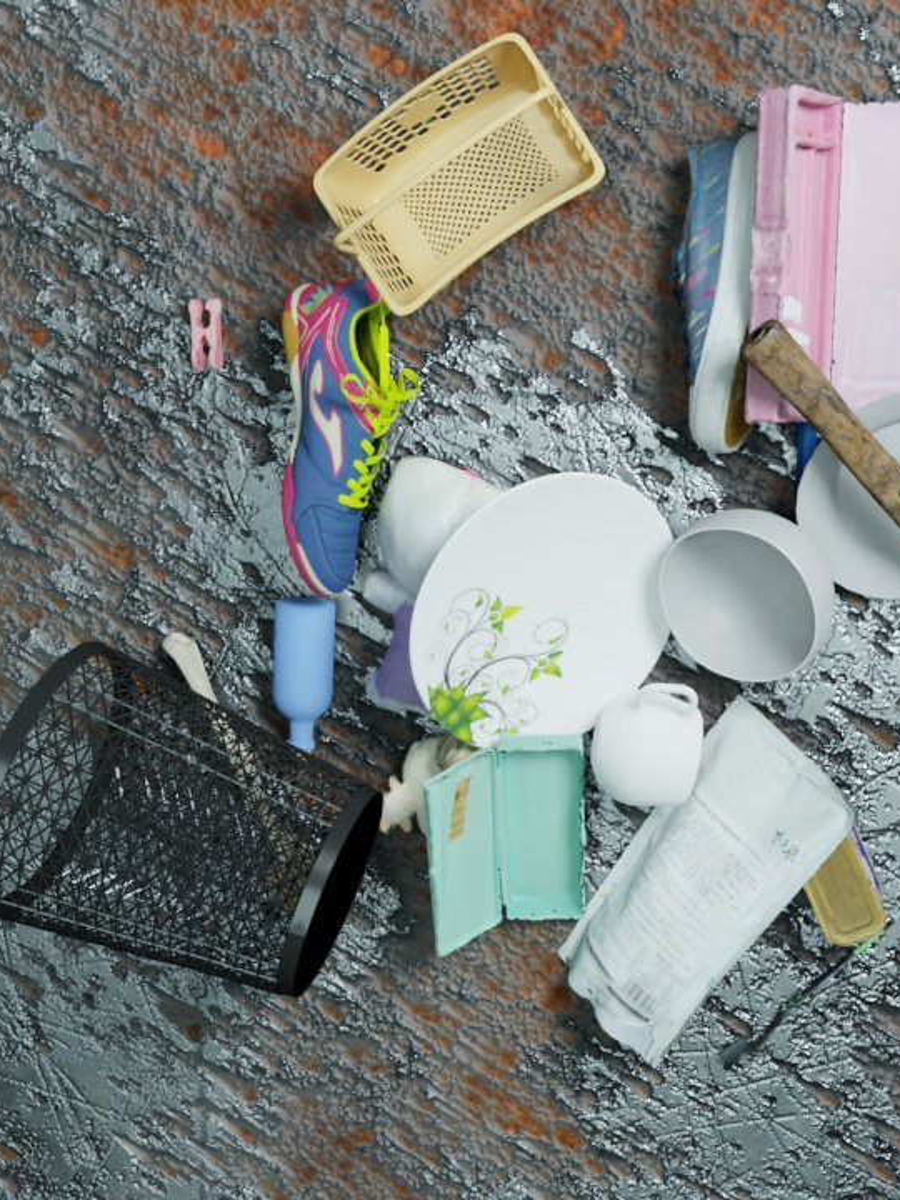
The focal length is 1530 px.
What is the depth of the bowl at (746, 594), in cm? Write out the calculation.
Edges: (658, 590), (835, 591)
Actual span across the view ≈ 13.3 cm
Span in pixels = √((835 - 658)² + (591 - 590)²) = 177 px
Depth = focal length × actual span / span in pixels = 1530 × 13.3 / 177 = 115.0 cm
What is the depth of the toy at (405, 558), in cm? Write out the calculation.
Edges: (451, 466), (371, 701)
Actual span across the view ≈ 19.4 cm
Span in pixels = √((451 - 371)² + (701 - 466)²) = 248 px
Depth = focal length × actual span / span in pixels = 1530 × 19.4 / 248 = 119.7 cm
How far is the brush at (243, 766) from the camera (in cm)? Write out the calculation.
Edges: (173, 633), (294, 907)
Actual span across the view ≈ 24.7 cm
Span in pixels = √((294 - 173)² + (907 - 633)²) = 300 px
Depth = focal length × actual span / span in pixels = 1530 × 24.7 / 300 = 126.0 cm
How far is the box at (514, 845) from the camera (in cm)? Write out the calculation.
Edges: (581, 738), (437, 954)
Actual span across the view ≈ 20.2 cm
Span in pixels = √((581 - 437)² + (954 - 738)²) = 260 px
Depth = focal length × actual span / span in pixels = 1530 × 20.2 / 260 = 118.9 cm
